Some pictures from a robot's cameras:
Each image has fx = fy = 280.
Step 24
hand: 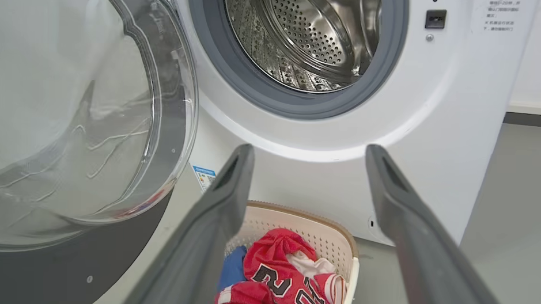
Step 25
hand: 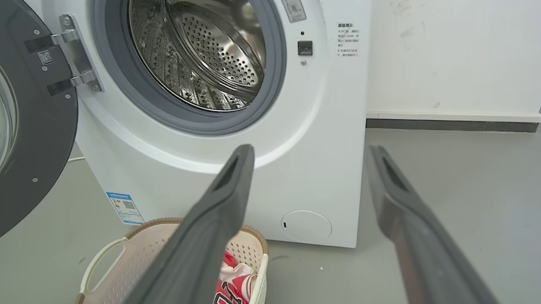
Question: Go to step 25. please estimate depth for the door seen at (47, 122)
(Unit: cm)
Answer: 50.6

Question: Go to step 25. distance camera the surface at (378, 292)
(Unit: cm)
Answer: 57.9

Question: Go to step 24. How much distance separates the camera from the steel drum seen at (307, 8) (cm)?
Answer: 73.3

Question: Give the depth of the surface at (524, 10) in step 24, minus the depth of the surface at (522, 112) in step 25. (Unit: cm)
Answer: -66.2

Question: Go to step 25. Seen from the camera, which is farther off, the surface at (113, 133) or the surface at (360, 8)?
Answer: surface at (113, 133)

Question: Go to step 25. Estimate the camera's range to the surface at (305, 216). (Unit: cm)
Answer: 61.3

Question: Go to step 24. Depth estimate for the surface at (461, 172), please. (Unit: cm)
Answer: 39.4

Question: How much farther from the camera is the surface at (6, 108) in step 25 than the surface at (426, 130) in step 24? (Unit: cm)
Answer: 7.7

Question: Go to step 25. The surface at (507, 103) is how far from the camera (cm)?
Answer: 90.7

